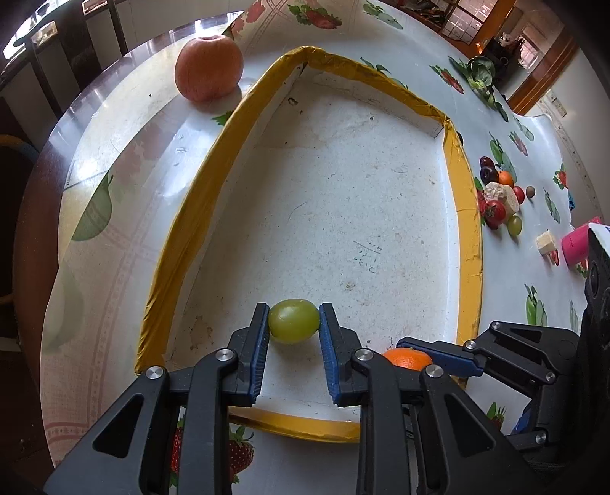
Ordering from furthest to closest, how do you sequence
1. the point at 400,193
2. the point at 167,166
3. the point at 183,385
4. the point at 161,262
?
the point at 400,193 > the point at 167,166 > the point at 161,262 > the point at 183,385

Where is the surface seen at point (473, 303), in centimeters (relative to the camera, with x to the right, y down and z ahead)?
(12.5, 3.8, 12.5)

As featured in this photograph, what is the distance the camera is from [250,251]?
0.143m

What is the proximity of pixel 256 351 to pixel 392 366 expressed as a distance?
0.162 ft

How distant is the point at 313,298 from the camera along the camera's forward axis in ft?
0.459

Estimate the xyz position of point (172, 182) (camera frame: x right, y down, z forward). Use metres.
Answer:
(-0.091, -0.050, 0.155)

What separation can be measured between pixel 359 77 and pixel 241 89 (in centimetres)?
12.5

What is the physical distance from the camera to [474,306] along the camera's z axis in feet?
0.405

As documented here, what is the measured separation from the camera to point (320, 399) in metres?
0.119

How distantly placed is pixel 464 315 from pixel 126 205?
0.811 feet

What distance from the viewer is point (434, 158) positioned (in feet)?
0.688

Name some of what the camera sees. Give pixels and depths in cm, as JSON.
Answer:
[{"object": "worktop", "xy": [126, 198], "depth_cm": 12.8}, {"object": "green grape", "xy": [294, 321], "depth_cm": 10.8}, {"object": "apple", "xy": [209, 69], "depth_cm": 15.0}, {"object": "yellow-edged tray", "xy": [467, 213], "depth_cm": 15.6}]

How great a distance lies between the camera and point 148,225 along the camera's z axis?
0.139m

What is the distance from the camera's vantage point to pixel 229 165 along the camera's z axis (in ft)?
0.443

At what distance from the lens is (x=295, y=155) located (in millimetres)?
174

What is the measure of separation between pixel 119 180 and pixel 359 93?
24.3 cm

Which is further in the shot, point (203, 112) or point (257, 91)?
point (203, 112)

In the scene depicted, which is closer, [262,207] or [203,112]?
[262,207]
